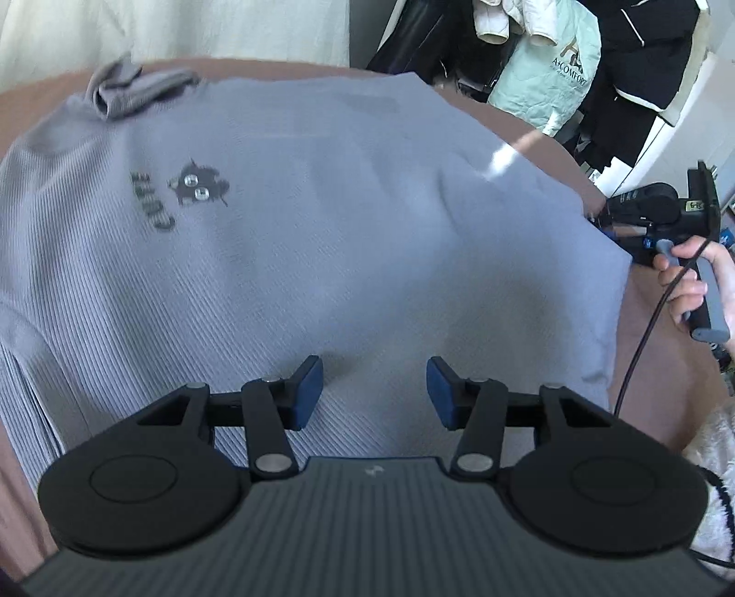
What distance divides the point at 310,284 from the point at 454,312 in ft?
0.302

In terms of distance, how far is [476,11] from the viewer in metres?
0.635

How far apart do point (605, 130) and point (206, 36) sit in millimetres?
1627

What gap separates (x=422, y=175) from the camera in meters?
0.305

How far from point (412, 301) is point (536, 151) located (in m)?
0.507

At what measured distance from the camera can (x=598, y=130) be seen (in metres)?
1.259

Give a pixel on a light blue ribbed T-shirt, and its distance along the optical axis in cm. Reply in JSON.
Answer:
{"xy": [321, 239], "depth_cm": 21.6}

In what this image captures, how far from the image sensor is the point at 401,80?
0.481 meters

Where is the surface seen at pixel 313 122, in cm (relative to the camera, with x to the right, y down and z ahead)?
(-5.6, -16.5, 30.5)

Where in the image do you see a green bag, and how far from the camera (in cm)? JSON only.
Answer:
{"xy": [551, 69], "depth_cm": 81.9}

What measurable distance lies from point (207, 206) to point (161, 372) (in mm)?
113

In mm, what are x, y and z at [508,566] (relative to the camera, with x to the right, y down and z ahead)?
(20, 40, 36)

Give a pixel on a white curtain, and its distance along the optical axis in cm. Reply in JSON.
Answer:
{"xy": [183, 27], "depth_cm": 43.6}

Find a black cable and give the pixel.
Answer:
(643, 340)

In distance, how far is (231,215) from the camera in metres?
0.202

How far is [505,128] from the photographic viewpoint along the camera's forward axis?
55.7 cm

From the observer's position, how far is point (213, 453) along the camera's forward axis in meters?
0.061

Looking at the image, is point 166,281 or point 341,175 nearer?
point 166,281

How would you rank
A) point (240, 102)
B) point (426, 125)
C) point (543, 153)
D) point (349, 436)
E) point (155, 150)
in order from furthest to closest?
point (543, 153), point (426, 125), point (240, 102), point (155, 150), point (349, 436)

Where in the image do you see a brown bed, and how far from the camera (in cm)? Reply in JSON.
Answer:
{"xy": [652, 367], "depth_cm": 28.2}

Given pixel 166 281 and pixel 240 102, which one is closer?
pixel 166 281

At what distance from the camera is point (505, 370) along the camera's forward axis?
201mm
